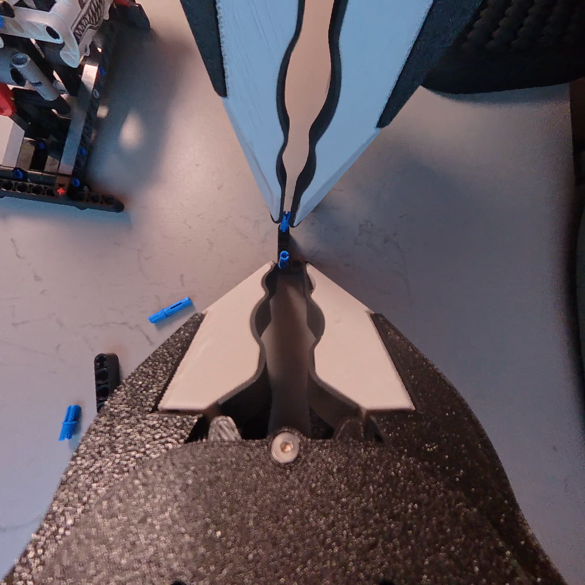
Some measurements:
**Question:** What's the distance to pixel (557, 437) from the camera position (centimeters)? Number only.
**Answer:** 14.4

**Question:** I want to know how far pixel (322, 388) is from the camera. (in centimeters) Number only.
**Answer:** 7.0

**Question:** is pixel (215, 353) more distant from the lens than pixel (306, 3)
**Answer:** no

